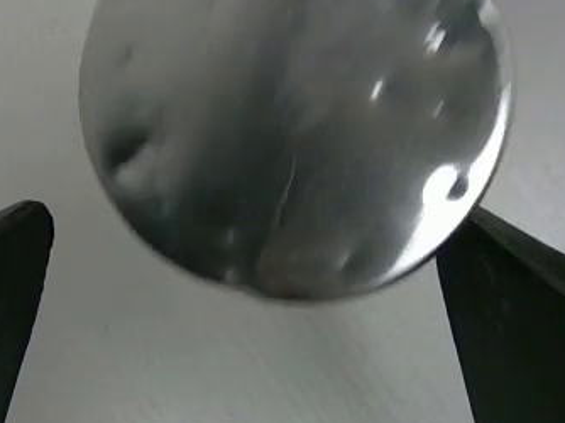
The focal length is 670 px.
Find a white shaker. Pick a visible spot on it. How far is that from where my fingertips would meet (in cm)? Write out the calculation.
Where the fingertips would meet: at (240, 213), depth ≈ 14.9 cm
White shaker: at (295, 90), depth ≈ 8.4 cm
Forward = object depth - fingertip depth = 8.4 - 14.9 = -6.5 cm
Right of the fingertips ≈ 0.9 cm
Down from the fingertips ≈ -2.4 cm
Total distance = √(forward² + right² + down²) = √((-6.5)² + 0.9² + (-2.4)²) = 7.0 cm
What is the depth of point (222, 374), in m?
0.22
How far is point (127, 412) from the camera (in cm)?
22.5
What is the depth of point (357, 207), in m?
0.08
